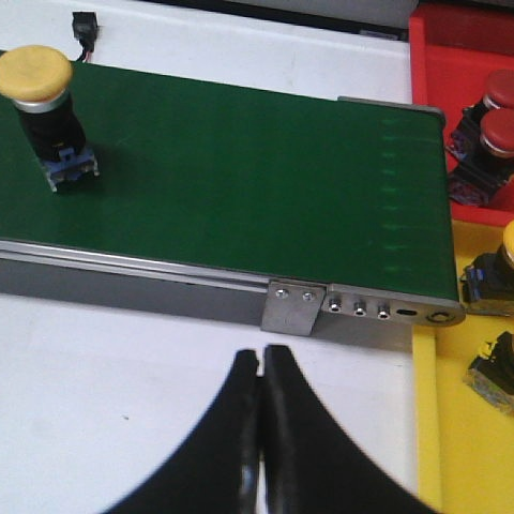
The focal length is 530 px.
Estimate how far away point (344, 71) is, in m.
0.497
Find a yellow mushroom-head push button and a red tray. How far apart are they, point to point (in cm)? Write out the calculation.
Yellow mushroom-head push button: pixel (33, 74), depth ≈ 25.8 cm
Red tray: pixel (459, 43), depth ≈ 52.3 cm
Difference in the image plane ≈ 32.7 cm
Depth difference = 52.3 - 25.8 = 26.5 cm
Distance = sqrt(difference in the image plane^2 + depth difference^2) = sqrt(32.7^2 + 26.5^2) = 42.1 cm
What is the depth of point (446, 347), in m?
0.356
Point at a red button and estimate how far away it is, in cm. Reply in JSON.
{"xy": [509, 88], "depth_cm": 38.4}
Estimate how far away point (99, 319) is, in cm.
34.9
